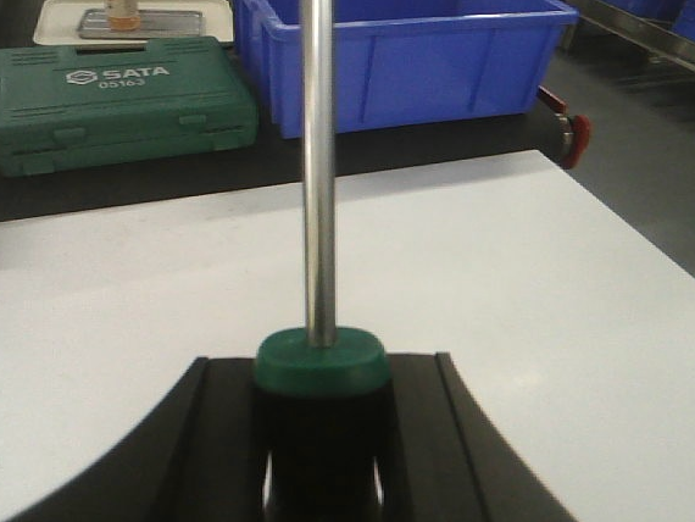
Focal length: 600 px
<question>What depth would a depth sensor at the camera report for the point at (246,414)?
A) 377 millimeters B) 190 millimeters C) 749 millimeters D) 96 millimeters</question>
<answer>D</answer>
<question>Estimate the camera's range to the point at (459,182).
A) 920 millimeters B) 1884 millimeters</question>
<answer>A</answer>
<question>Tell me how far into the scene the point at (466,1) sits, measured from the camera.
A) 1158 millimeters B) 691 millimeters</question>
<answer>A</answer>
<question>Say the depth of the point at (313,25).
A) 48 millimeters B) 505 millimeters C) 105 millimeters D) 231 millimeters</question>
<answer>C</answer>
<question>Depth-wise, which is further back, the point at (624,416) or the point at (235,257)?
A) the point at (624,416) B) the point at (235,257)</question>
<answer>B</answer>
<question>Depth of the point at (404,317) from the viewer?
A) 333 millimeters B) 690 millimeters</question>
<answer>B</answer>
